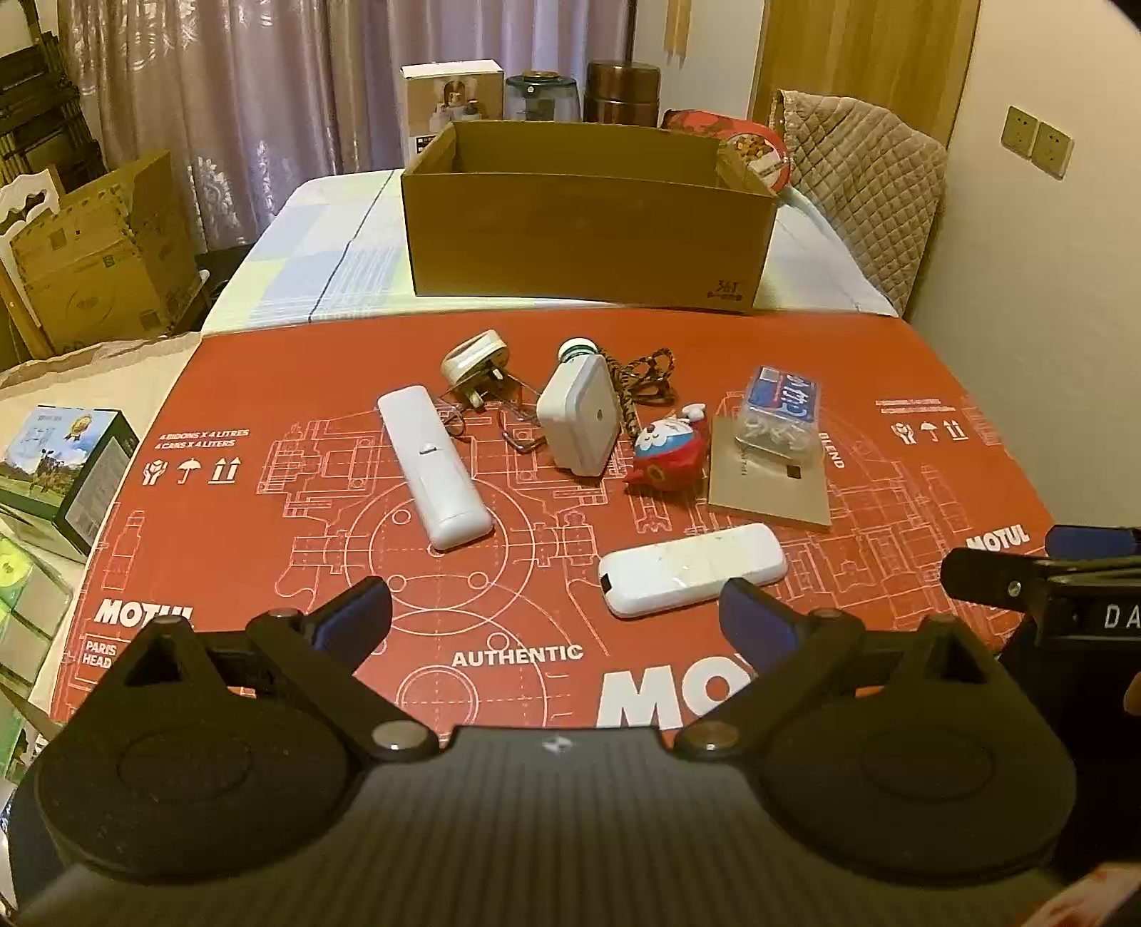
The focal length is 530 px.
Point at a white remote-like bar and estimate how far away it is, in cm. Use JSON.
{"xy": [446, 497], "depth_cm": 31.3}
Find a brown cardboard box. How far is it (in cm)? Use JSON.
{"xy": [580, 210], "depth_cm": 42.4}
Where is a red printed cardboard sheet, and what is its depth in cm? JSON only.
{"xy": [263, 493], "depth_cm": 32.7}
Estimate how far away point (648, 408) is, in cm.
40.2
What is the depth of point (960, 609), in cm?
27.8
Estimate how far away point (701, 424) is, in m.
0.349
